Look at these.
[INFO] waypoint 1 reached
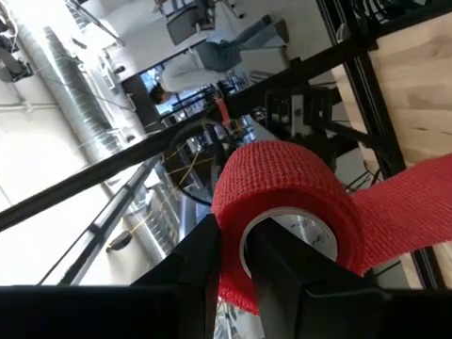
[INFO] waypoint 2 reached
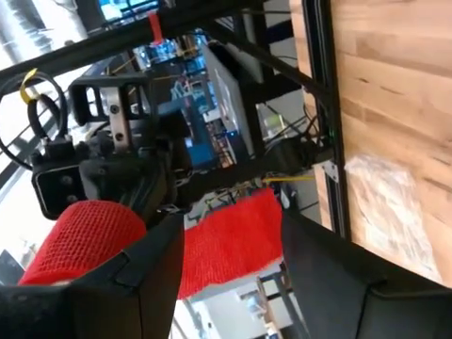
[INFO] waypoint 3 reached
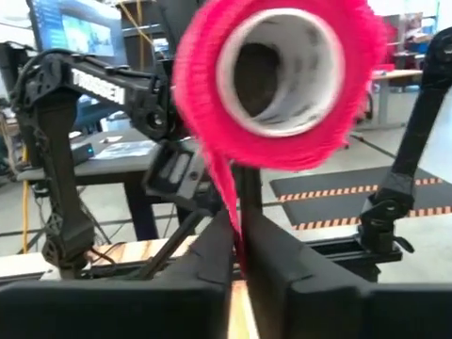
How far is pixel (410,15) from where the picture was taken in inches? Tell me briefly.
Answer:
Around 187.7 in.
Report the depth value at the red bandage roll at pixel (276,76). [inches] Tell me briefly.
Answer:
Close to 4.4 in.
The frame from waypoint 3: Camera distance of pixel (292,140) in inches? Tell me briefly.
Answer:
It's about 3.6 in away.
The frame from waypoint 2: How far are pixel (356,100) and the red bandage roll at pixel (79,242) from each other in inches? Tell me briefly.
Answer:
About 22.7 in, straight-line.
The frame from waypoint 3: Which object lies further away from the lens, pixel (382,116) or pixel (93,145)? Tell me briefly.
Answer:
That would be pixel (382,116).
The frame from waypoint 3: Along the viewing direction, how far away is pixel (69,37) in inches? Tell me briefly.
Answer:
It's roughly 34.6 in from the lens.
